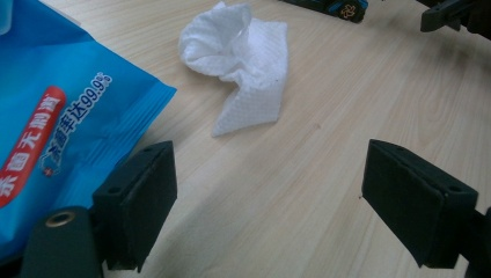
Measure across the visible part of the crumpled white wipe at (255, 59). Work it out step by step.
True size ≈ 6.5 cm
Edges: (201, 73), (288, 51)
Size in pixels = √((288 - 201)² + (73 - 51)²) = 90 px
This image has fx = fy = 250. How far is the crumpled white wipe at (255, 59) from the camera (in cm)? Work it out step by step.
Depth = focal length · true size / size in pixels = 250 · 6.5 / 90 = 18.1 cm
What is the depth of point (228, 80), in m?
0.174
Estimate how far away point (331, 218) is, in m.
0.156
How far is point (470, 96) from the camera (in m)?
0.281
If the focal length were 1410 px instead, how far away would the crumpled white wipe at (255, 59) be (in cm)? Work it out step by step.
Depth = focal length · true size / size in pixels = 1410 · 6.5 / 90 = 101.8 cm
